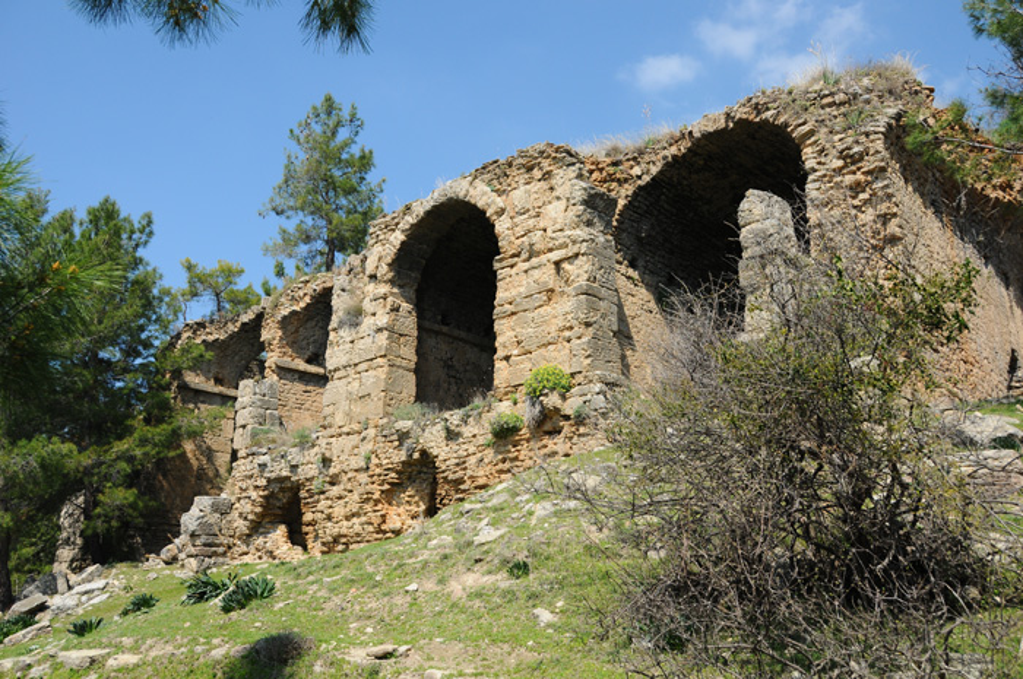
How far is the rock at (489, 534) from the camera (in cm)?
892.6
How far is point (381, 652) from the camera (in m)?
6.672
